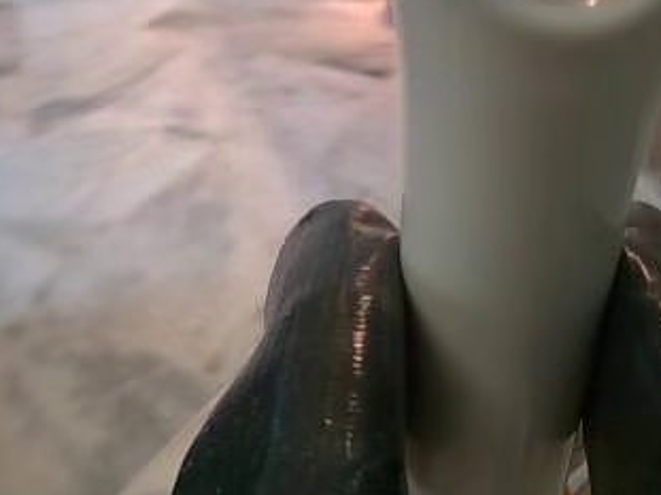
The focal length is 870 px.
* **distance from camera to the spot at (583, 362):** 0.083 metres.
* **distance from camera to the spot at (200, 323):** 1.157 metres.
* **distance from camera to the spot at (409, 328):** 0.082 metres.
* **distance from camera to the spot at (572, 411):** 0.088 metres.
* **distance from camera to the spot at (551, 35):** 0.059 metres.
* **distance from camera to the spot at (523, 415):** 0.084 metres.
